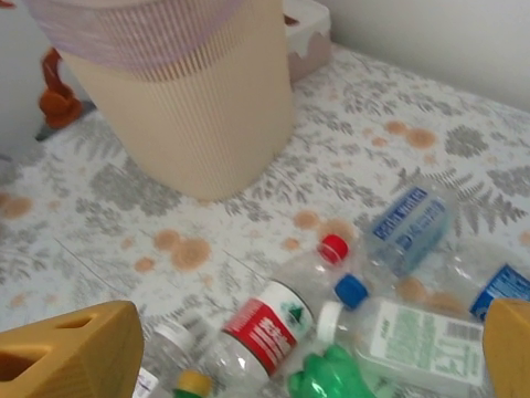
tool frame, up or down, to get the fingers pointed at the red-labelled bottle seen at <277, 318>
Down

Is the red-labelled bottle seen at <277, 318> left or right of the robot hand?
Left

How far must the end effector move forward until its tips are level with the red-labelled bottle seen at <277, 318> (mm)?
Around 213 mm

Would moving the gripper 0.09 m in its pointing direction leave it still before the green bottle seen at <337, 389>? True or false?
True

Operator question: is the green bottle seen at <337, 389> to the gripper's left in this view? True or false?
False

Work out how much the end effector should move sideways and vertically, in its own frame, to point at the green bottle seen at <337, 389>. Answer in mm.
Right 21 mm; down 247 mm

